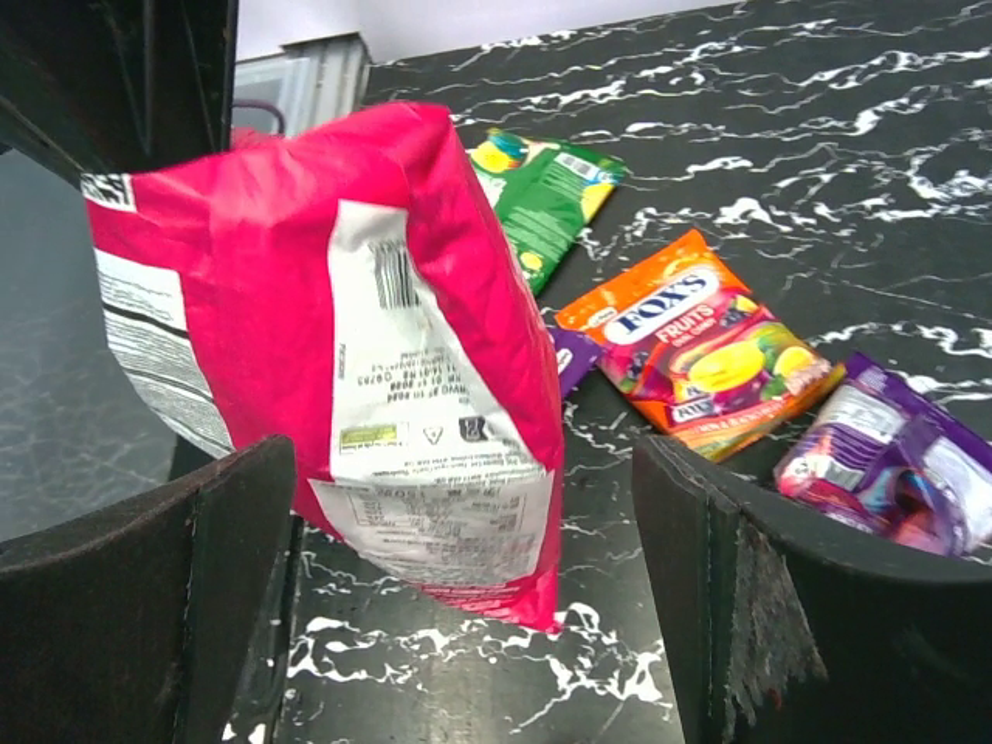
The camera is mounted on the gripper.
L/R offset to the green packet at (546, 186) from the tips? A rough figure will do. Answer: It comes to 6 centimetres right.
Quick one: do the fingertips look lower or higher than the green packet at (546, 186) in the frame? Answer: In the frame, the fingertips appear lower than the green packet at (546, 186).
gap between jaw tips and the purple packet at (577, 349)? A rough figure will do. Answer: It's 31 centimetres.
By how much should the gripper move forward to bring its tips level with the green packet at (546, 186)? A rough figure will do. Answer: Still 37 centimetres.
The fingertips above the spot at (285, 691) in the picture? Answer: Yes.
